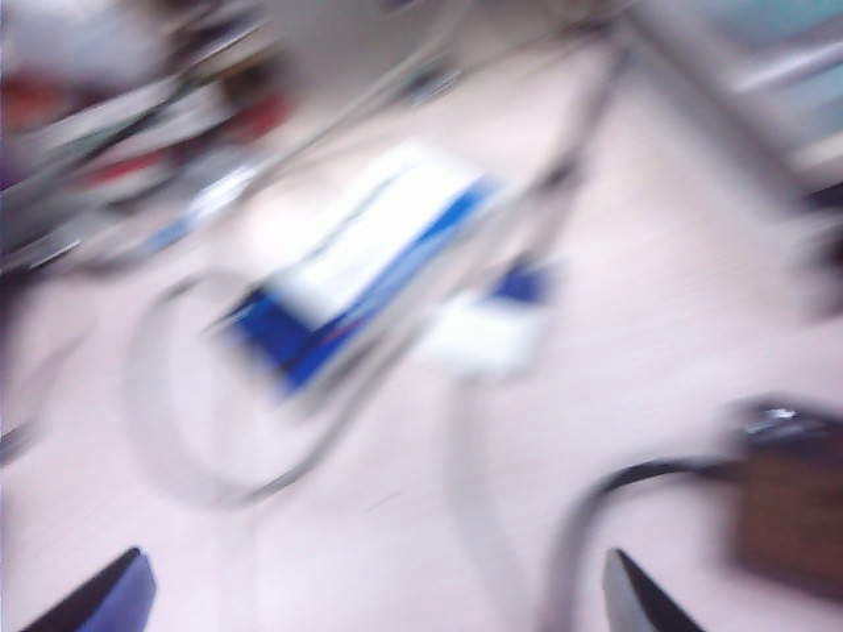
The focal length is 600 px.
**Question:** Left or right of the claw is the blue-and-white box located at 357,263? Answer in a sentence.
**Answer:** Compared with the jaws, the blue-and-white box located at 357,263 is off to the left.

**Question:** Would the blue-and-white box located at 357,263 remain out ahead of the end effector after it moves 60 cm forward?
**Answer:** No.

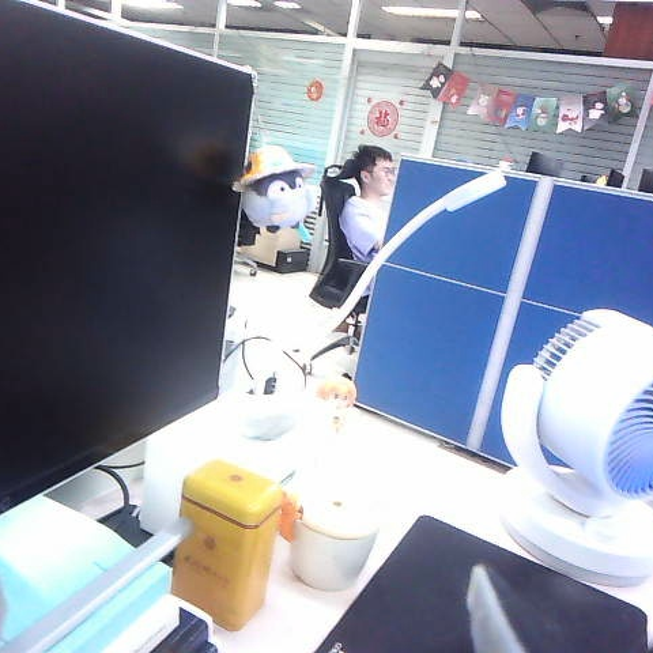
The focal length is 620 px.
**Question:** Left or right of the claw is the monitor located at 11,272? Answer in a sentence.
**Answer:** Compared with the jaws, the monitor located at 11,272 is off to the left.

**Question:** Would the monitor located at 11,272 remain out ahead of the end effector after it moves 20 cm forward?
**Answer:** Yes.

